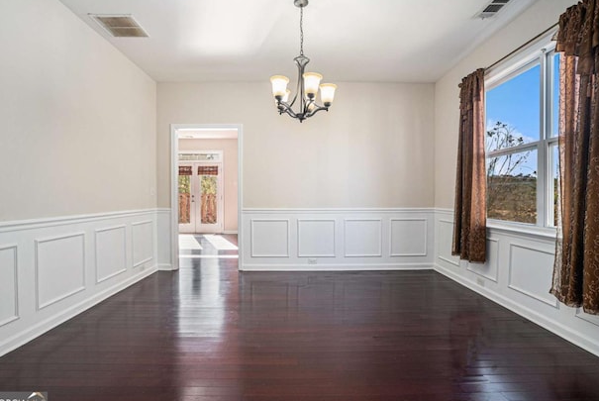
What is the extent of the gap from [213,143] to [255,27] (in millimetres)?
6366

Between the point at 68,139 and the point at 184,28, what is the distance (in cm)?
161

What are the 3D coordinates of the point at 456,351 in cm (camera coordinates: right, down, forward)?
(119, 114, 240)

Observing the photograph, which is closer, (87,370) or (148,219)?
(87,370)

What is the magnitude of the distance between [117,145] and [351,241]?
3.50 m

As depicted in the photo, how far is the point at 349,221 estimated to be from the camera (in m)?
5.00

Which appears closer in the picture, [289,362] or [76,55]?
[289,362]

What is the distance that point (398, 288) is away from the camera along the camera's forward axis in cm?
402

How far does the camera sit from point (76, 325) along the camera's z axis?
9.52ft

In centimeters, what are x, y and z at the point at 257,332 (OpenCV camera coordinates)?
(-36, 113, 273)

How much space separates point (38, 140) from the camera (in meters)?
2.68

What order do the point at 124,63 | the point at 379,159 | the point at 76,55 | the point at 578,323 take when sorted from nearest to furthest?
the point at 578,323
the point at 76,55
the point at 124,63
the point at 379,159

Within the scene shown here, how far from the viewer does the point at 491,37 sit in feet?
11.7

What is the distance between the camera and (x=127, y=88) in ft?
13.6

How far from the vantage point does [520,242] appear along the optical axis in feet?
10.2

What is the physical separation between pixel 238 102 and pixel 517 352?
4506 mm

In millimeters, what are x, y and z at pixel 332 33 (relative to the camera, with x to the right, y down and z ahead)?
(355, -1815, 3460)

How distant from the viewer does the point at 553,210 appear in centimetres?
286

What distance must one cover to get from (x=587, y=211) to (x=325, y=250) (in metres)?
3.30

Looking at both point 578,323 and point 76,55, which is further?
point 76,55

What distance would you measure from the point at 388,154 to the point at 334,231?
147cm

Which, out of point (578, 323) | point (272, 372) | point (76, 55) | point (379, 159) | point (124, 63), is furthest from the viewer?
point (379, 159)

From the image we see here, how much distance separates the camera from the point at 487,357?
7.60ft
